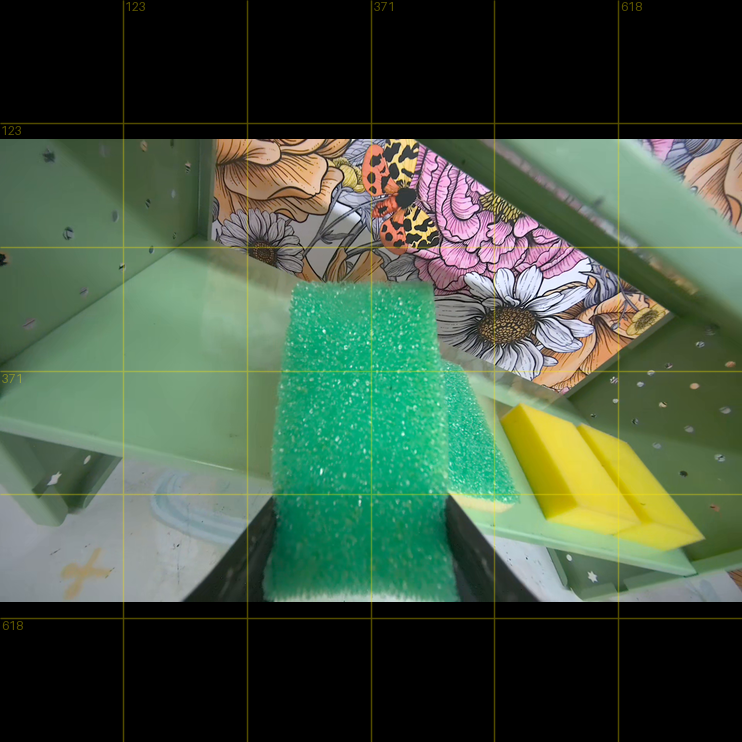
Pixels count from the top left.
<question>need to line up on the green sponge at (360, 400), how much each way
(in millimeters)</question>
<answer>right by 0 and up by 37</answer>
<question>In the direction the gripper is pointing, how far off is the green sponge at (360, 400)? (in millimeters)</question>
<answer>13</answer>
